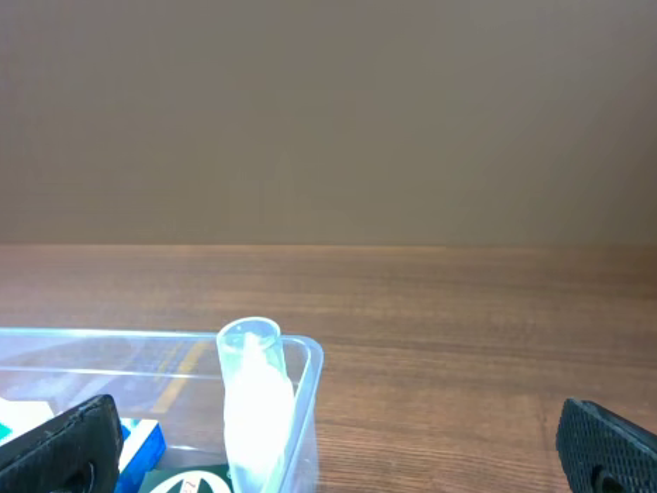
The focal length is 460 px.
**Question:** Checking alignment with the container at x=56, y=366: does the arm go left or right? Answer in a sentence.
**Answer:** To line up with the container at x=56, y=366, the gripper must shift left.

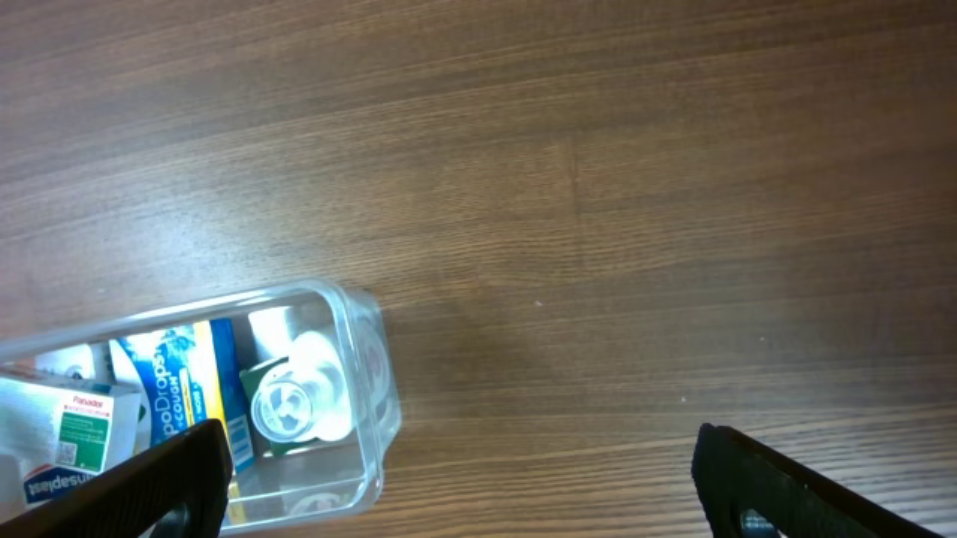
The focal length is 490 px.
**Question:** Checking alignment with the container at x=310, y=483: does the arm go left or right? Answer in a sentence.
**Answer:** To line up with the container at x=310, y=483, the gripper must shift left.

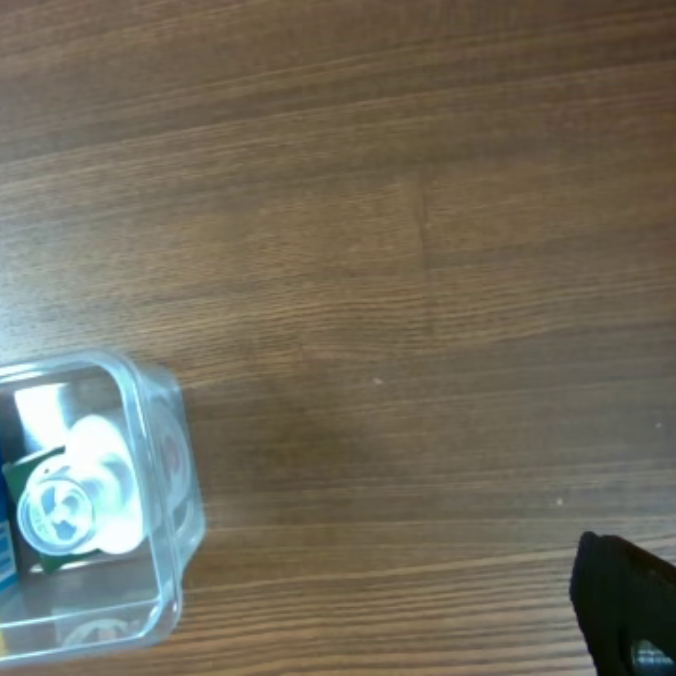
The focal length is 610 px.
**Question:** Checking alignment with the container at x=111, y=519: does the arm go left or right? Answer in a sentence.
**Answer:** To line up with the container at x=111, y=519, the gripper must shift left.

